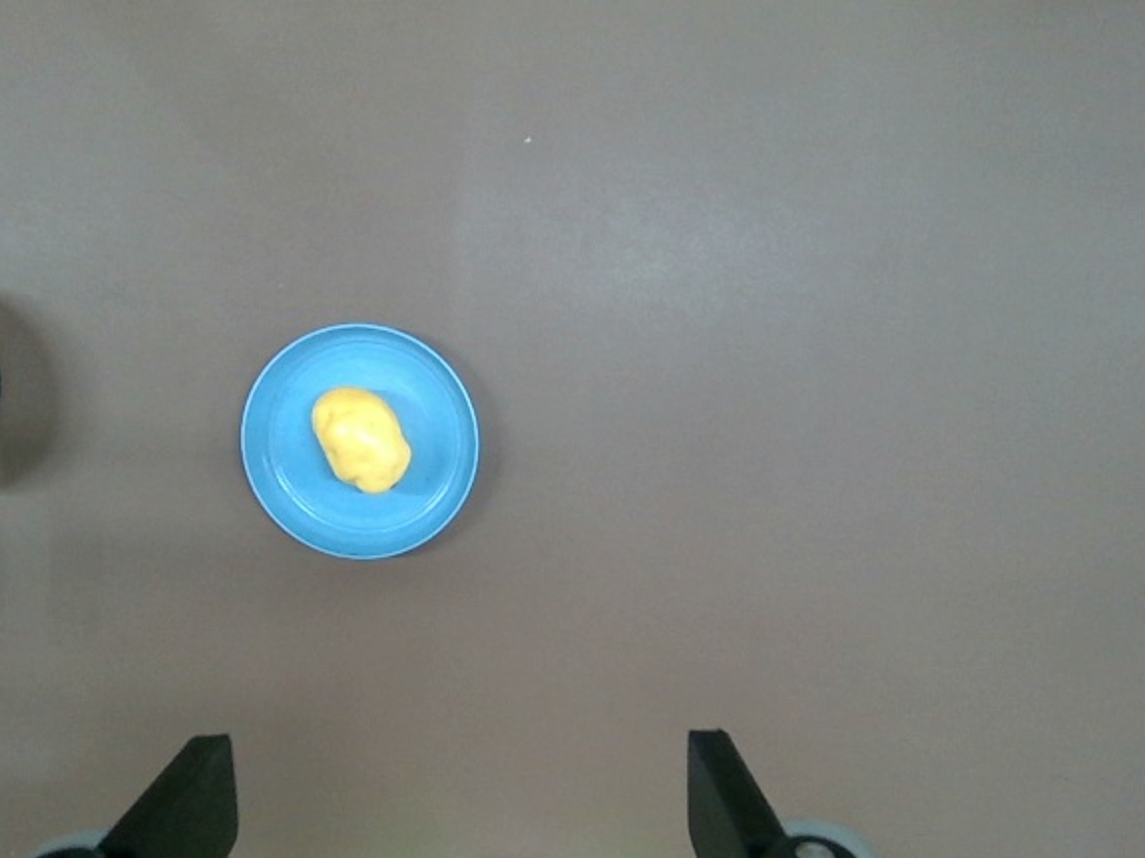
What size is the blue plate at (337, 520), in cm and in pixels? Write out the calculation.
True size ≈ 20.0 cm
Edges: (241, 441), (478, 441)
Size in the image = 478 − 241 = 237 px
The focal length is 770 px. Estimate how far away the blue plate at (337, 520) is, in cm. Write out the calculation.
Distance = focal length × true size / size in the image = 770 × 20.0 / 237 = 65.0 cm
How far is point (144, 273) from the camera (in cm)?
64.4
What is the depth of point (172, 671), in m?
0.704
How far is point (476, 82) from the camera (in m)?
0.620
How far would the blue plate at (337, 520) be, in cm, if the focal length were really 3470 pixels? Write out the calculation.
Distance = focal length × true size / size in the image = 3470 × 20.0 / 237 = 292.8 cm
